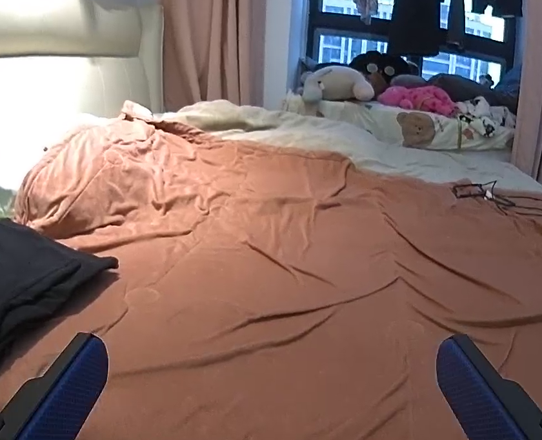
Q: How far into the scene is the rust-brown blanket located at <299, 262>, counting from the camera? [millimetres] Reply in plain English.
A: The camera sees the rust-brown blanket located at <299, 262> at a depth of 707 millimetres.
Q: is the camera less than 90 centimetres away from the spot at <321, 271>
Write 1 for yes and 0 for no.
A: 1
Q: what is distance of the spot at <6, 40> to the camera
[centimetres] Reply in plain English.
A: The depth of the spot at <6, 40> is 86.1 centimetres.
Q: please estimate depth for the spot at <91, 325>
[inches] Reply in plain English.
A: Along the camera's viewing axis, the spot at <91, 325> is 19.1 inches out.
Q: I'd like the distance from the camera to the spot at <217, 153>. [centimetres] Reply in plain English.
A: In camera coordinates, the spot at <217, 153> has a depth of 122.6 centimetres.
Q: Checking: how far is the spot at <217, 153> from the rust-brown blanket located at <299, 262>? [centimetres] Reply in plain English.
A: The real-world distance between the spot at <217, 153> and the rust-brown blanket located at <299, 262> is approximately 63.2 centimetres.
